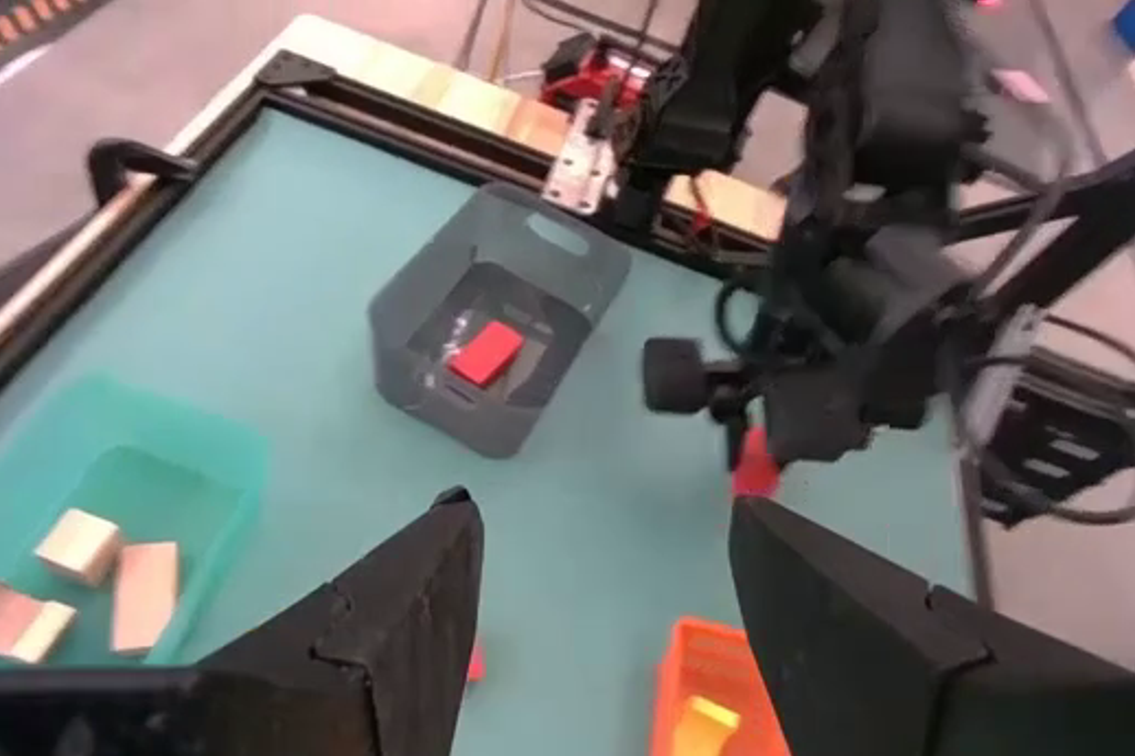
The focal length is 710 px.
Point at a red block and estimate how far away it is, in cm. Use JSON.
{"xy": [478, 362], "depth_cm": 55.1}
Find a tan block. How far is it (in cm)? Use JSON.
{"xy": [79, 548], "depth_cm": 39.0}
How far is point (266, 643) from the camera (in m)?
0.062
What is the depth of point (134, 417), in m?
0.440
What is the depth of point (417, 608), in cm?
7.0
